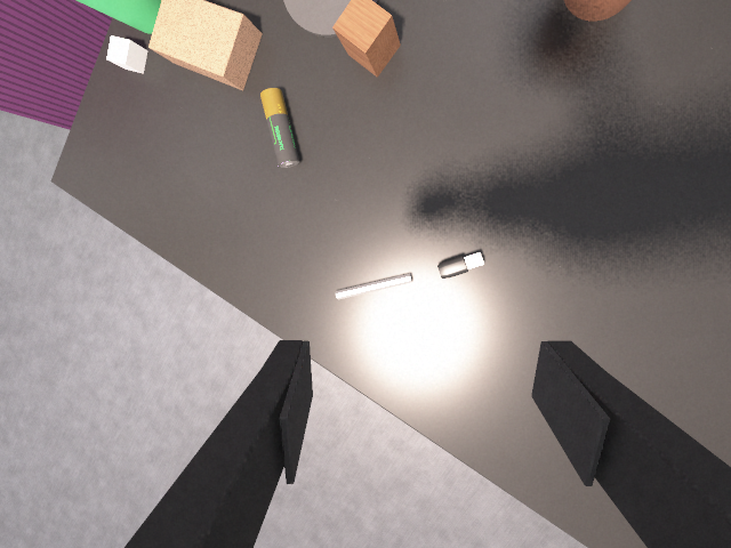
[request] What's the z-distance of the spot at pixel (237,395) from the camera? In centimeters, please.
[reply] 151.6
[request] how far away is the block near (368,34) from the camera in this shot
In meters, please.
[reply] 0.309
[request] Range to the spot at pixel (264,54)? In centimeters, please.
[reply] 38.0
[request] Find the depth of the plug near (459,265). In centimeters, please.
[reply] 34.2
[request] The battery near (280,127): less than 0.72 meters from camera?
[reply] yes
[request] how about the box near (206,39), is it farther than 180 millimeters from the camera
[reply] yes
